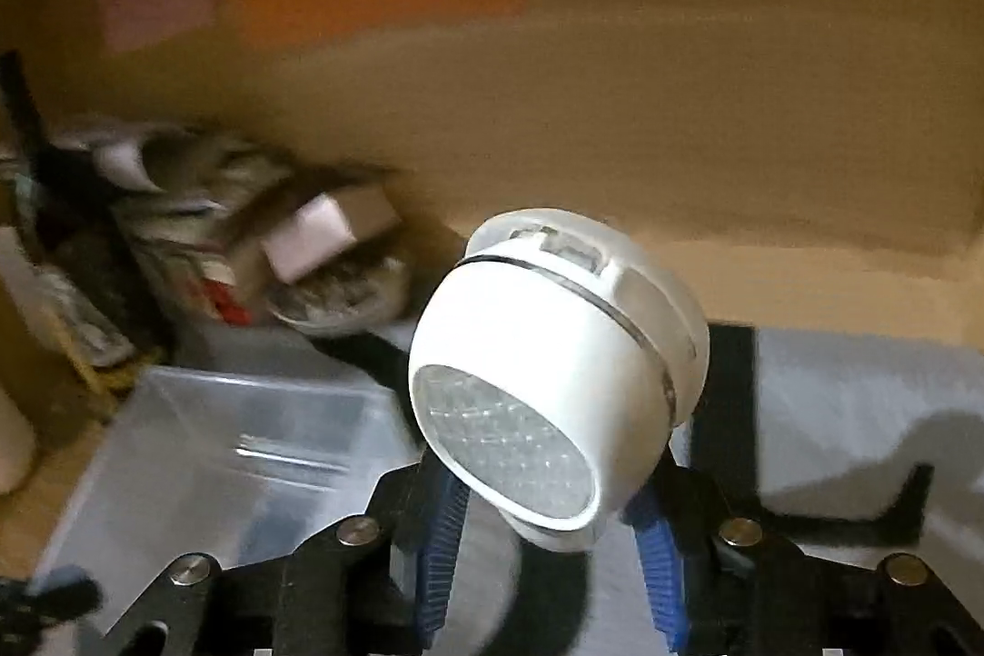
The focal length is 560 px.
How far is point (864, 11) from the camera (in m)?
0.26
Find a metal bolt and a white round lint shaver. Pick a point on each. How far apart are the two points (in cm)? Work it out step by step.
Metal bolt: at (357, 530), depth ≈ 7.5 cm
White round lint shaver: at (559, 353), depth ≈ 7.6 cm
Gap across the image ≈ 4.1 cm
Depth gap = 7.6 - 7.5 = 0.1 cm
Straight-line distance = √(gap across the image² + depth gap²) = √(4.1² + 0.1²) = 4.1 cm
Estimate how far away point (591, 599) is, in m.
0.23
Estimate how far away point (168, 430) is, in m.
0.28
